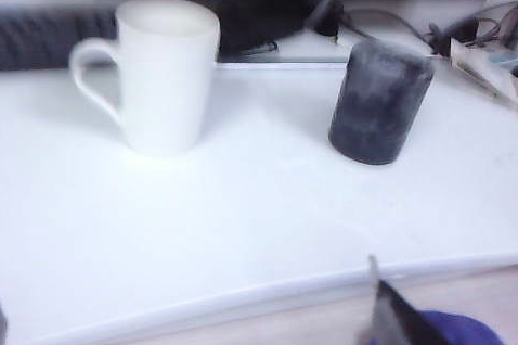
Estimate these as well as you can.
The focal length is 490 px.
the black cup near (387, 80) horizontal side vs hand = right
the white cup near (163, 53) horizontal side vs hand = left
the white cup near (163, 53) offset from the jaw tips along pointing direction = 28.9 cm
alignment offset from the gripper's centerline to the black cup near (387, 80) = right 14.2 cm and down 11.0 cm
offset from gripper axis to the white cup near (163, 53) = left 4.7 cm and down 7.0 cm
